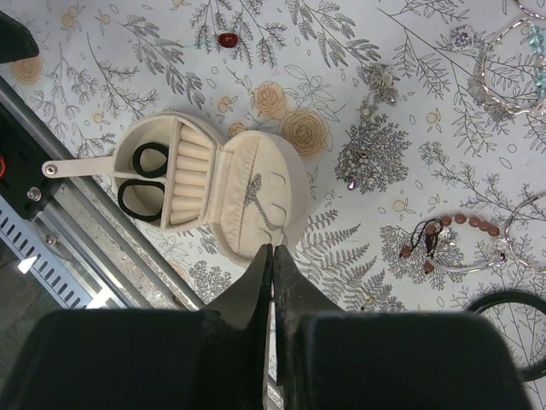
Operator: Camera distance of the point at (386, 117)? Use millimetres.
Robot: 264
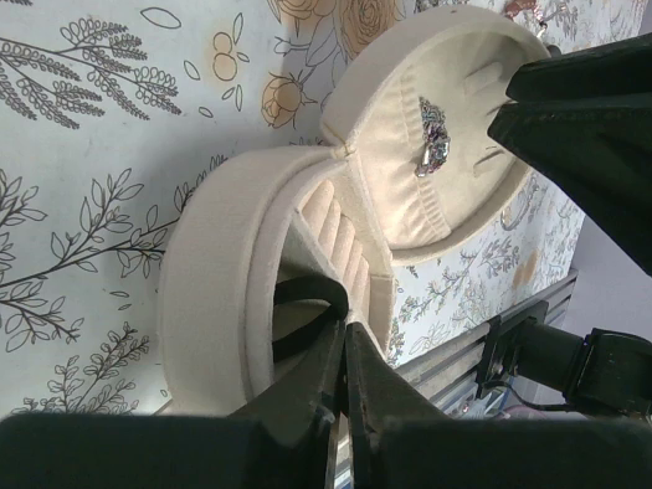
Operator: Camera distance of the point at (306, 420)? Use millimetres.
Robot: 75
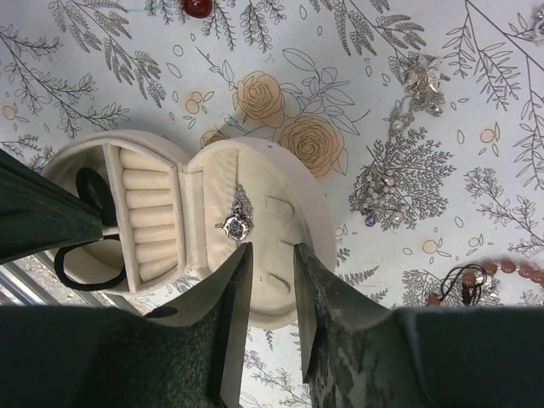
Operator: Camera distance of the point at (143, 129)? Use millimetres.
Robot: 212
